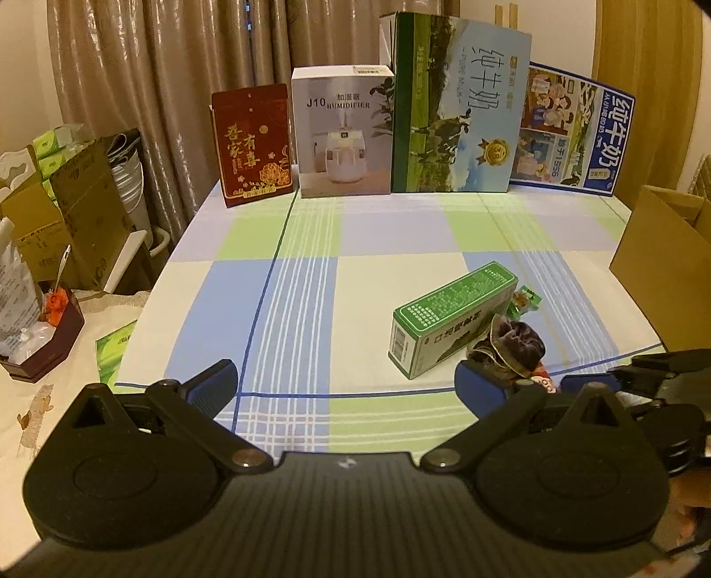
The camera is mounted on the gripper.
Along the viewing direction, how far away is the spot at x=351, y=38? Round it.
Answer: 103 cm.
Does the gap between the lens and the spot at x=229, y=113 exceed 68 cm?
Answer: No.
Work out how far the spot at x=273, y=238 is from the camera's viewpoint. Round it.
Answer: 41 cm.
